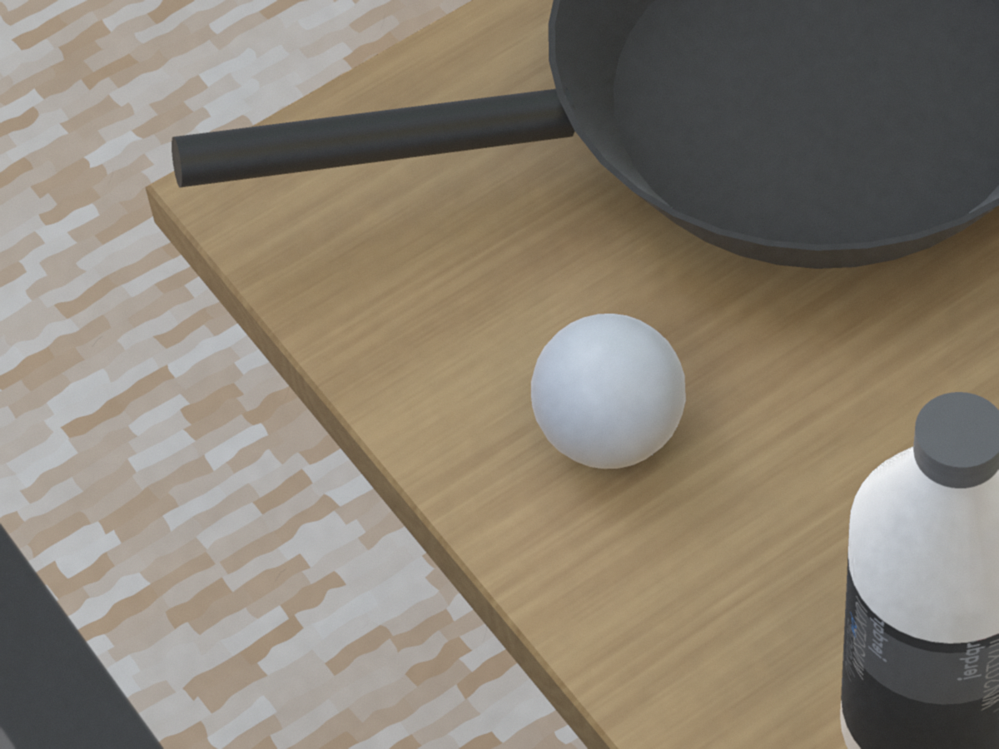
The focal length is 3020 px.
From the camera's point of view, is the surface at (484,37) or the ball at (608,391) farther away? The surface at (484,37)
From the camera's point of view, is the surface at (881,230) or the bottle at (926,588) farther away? The surface at (881,230)
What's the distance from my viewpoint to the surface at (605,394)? Approximately 1.19m
